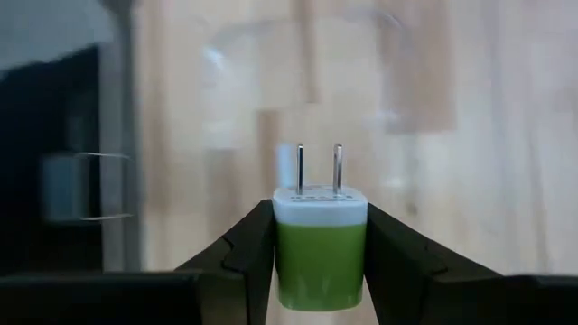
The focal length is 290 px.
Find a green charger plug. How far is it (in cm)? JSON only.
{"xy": [321, 248], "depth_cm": 8.4}
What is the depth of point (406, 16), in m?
0.198
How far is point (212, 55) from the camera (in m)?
0.222
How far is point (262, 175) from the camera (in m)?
0.210
